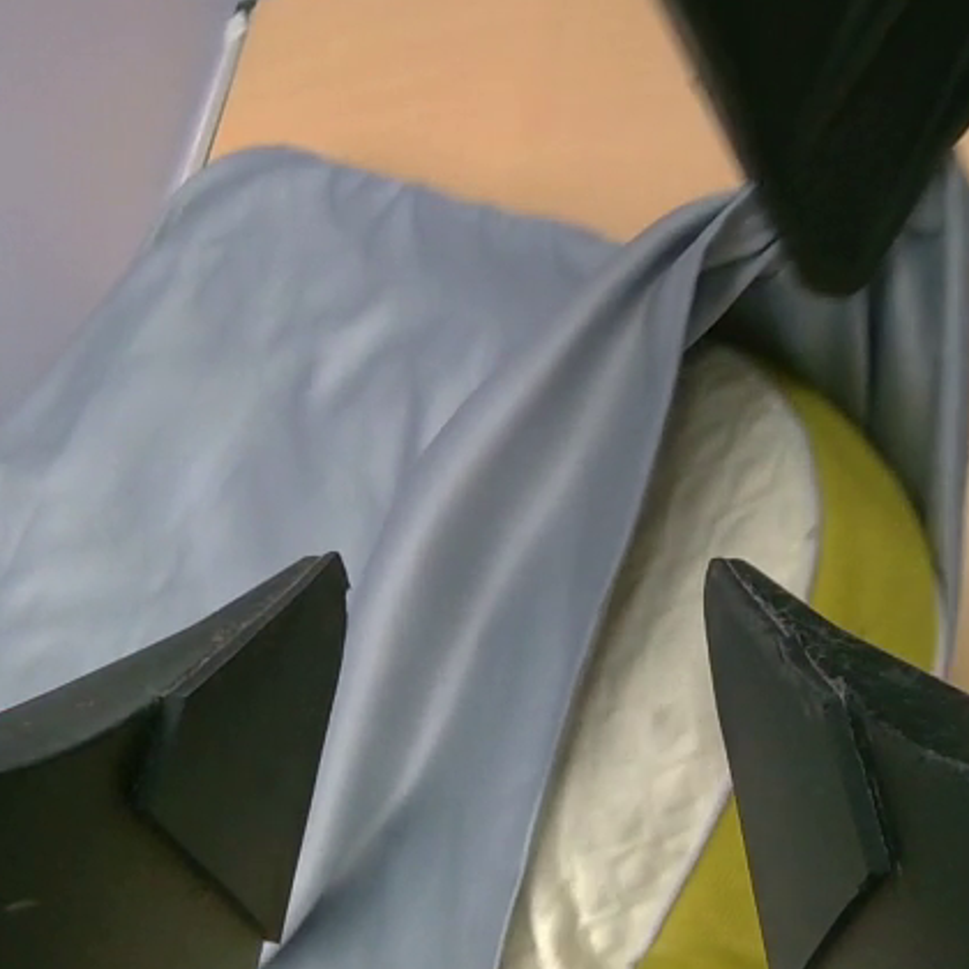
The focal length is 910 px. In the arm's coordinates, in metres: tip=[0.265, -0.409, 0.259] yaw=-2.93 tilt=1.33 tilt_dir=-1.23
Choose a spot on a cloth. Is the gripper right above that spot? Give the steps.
Cloth: at (409, 381)
Going straight down, the gripper lands at: (847, 734)
Gap right in the picture ~ -0.142 m
Gap up in the picture ~ 0.145 m
Picture right, in the arm's axes = (cos(yaw), sin(yaw)) = (cos(-2.93), sin(-2.93)) = (-0.978, -0.210)
Picture up, in the arm's axes = (-sin(yaw), cos(yaw)) = (0.210, -0.978)
Move = gap right * picture right + gap up * picture up = -0.142 * (-0.978, -0.210) + 0.145 * (0.210, -0.978) = (0.169, -0.112) m
Target = tip + move = (0.265, -0.409) + (0.169, -0.112) = (0.434, -0.521) m
Length of the move = sqrt(0.169**2 + (-0.112)**2) = 0.203 m
Lined up (within 0.02 m)? 0.203 >= 0.02, so no
